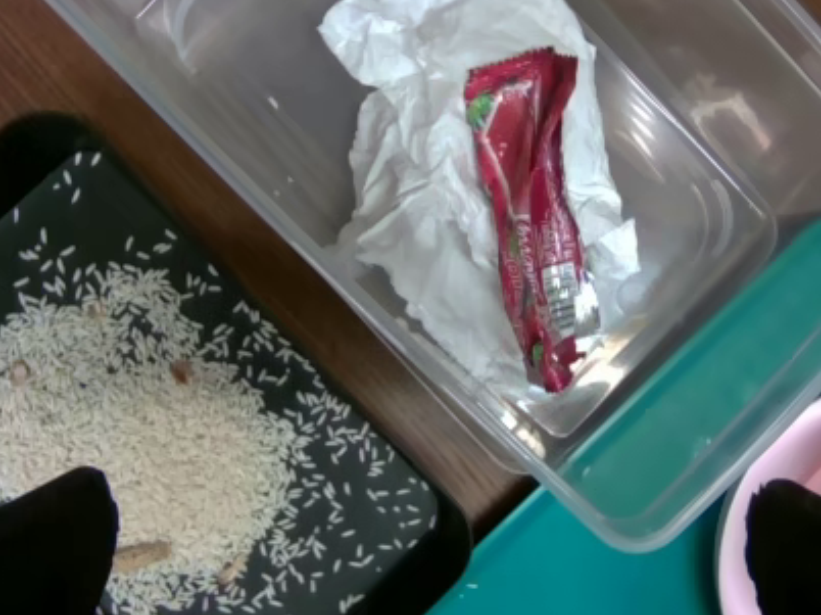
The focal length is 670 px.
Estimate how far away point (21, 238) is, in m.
0.304
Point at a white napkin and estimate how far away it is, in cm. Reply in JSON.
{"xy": [466, 7], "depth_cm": 29.1}
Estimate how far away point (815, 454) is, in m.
0.345
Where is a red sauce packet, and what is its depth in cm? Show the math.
Location: (517, 88)
Edge pixels: (519, 55), (546, 389)
Size in the image = √((546 − 519)² + (389 − 55)²) = 335 px
Real size ≈ 13.7 cm
Distance from the camera = focal length × real size ÷ size in the image = 670 × 13.7 ÷ 335 = 27.4 cm
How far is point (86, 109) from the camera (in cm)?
31.0
